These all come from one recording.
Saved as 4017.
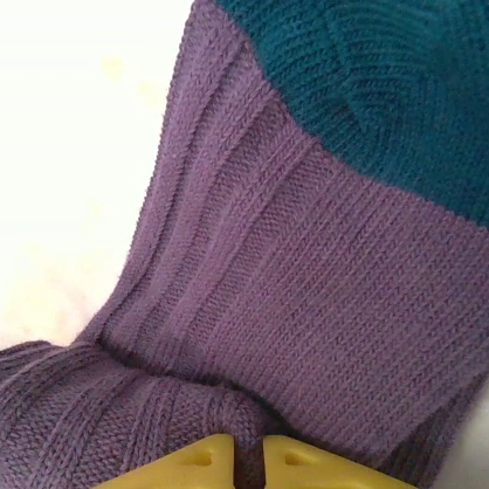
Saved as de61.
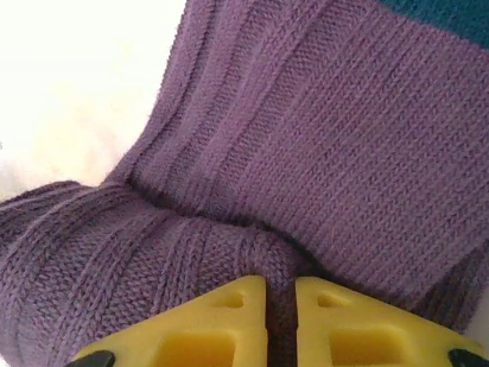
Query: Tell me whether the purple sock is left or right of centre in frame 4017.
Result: right
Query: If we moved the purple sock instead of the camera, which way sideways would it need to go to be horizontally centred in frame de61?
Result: left
